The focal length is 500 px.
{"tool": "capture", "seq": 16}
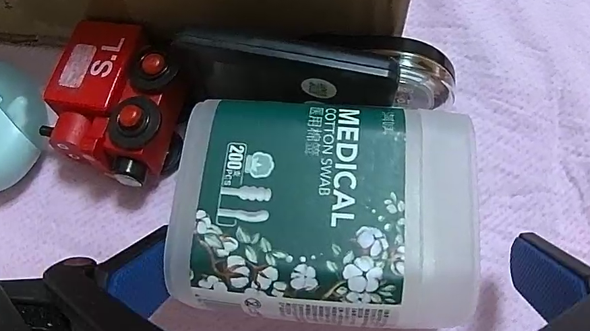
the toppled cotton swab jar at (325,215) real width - 8.0 cm
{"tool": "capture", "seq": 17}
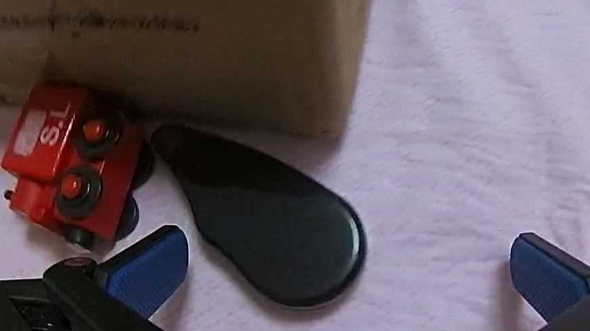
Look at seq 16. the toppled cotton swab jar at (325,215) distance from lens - 12.6 cm
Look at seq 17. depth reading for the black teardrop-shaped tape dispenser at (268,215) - 15.7 cm
